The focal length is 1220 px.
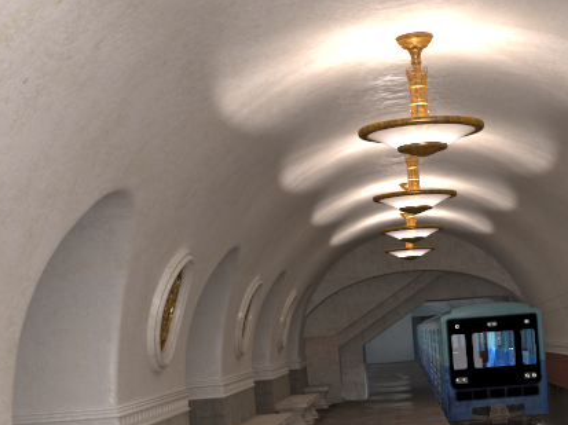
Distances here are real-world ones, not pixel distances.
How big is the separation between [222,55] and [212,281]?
25.7 feet

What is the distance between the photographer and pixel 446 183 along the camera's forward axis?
1936 centimetres

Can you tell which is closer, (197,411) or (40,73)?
(40,73)

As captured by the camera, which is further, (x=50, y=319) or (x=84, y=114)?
(x=50, y=319)

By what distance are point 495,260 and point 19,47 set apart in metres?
23.5

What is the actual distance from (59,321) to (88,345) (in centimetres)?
31

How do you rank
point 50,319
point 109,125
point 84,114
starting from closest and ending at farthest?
point 84,114 < point 109,125 < point 50,319

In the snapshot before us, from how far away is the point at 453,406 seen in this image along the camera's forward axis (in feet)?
82.3

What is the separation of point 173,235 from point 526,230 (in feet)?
34.9

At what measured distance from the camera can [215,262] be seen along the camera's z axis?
14.1 meters

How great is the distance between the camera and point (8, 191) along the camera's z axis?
6934 millimetres

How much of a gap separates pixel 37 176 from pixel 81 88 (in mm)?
597

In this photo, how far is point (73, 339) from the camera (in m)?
10.5

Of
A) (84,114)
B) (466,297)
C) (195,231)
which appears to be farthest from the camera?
(466,297)

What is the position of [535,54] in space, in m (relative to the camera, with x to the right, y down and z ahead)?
(2.06, -1.30, 9.98)

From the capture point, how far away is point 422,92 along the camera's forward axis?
31.9 feet

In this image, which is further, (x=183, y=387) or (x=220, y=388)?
(x=220, y=388)

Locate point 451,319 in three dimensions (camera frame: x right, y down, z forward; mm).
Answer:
(3480, 2223, 25211)

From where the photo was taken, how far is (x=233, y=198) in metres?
12.9

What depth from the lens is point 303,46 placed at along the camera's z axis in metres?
9.33

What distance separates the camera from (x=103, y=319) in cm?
1043

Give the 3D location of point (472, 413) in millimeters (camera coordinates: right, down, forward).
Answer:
(4230, 4529, 27113)

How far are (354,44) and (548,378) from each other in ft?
59.1
